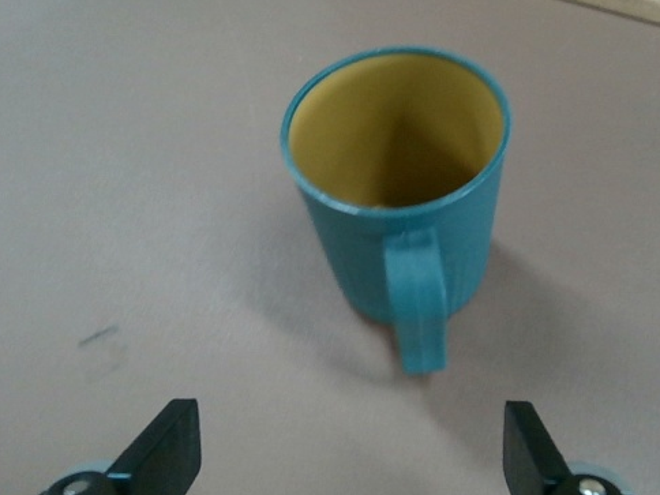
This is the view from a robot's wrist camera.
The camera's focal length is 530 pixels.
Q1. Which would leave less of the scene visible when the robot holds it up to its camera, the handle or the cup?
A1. the cup

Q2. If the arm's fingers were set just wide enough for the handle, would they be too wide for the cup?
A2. no

